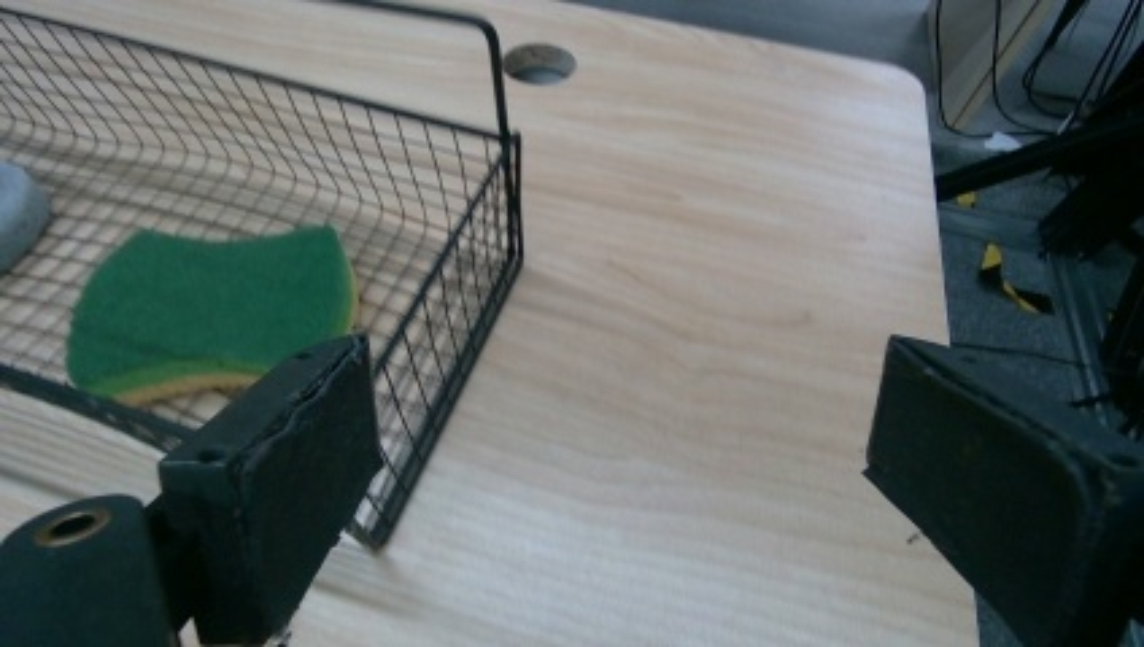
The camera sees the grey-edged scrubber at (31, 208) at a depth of 276 mm.
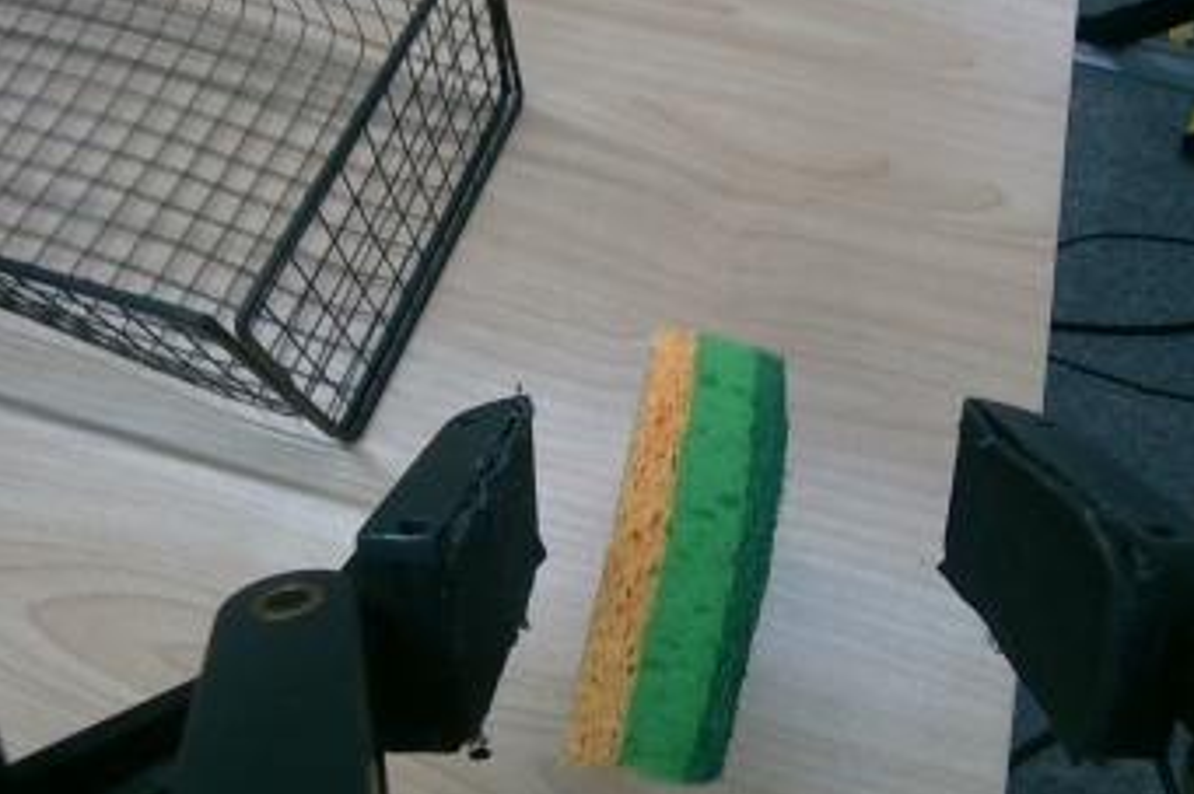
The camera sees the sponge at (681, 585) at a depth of 119 mm.
